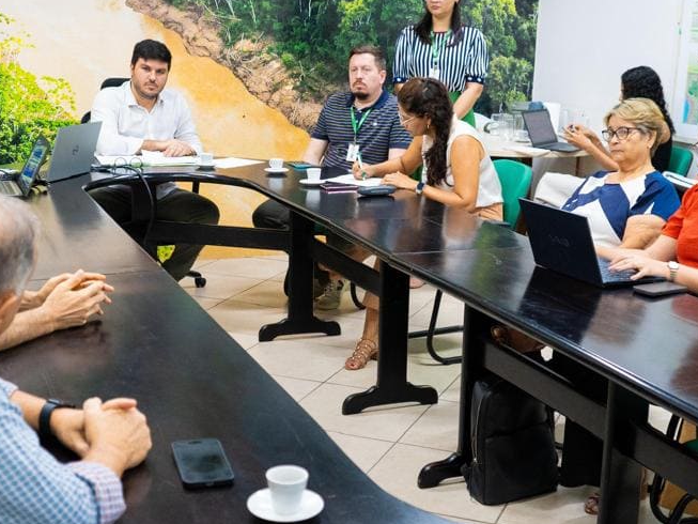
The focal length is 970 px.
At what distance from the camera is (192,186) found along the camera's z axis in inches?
237

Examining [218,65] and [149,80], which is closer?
[149,80]

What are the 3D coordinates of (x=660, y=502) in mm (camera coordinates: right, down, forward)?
(963, 742, 2957)

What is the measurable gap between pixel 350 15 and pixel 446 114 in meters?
2.41

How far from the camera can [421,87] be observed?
411 centimetres

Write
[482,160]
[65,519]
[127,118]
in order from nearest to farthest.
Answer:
[65,519] < [482,160] < [127,118]

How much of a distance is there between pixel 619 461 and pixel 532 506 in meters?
0.77

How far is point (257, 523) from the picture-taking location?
4.54 ft

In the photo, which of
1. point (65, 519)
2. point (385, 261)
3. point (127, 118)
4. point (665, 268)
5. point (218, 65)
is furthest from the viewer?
point (218, 65)

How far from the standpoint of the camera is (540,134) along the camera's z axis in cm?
591

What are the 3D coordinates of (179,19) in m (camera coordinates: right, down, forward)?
(-1.03, -1.47, 6.05)

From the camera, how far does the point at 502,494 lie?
300cm

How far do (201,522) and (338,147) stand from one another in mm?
3769

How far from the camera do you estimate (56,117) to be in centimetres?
589

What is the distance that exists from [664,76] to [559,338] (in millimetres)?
3692

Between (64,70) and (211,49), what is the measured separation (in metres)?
0.89

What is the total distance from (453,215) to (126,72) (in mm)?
3002

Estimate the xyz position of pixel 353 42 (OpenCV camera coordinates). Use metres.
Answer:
(0.03, -1.43, 6.41)

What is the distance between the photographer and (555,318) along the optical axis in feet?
7.83

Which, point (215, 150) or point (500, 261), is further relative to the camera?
point (215, 150)

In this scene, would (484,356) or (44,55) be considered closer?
(484,356)

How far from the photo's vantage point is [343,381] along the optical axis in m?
4.13

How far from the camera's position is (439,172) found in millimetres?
4253
